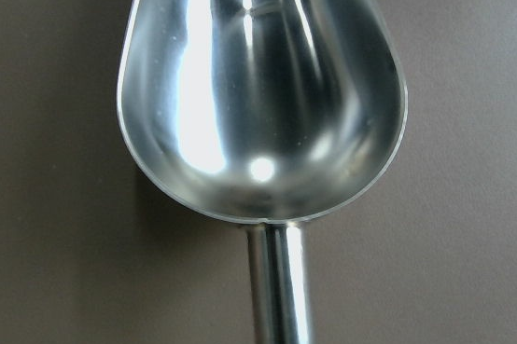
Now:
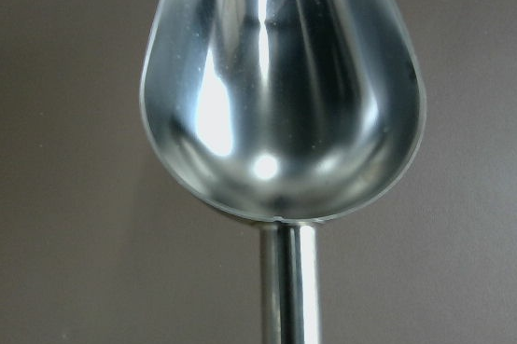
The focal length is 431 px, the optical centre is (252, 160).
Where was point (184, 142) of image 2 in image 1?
moved
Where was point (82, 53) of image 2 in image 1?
out of view
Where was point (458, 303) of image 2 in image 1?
[360, 237]
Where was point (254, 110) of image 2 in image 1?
moved
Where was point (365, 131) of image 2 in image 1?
moved
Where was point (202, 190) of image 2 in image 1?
moved
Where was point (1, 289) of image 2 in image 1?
out of view
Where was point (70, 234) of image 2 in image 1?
out of view
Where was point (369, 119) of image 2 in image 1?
moved
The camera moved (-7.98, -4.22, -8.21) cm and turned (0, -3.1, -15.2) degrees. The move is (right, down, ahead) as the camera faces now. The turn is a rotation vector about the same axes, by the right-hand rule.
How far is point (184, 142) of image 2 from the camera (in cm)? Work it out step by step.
Match in image 1: it moved, so can't triangulate
Estimated depth ≈ 12.1 cm
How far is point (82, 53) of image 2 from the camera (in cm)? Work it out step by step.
Match in image 1: out of view, so can't triangulate
Estimated depth ≈ 27.1 cm
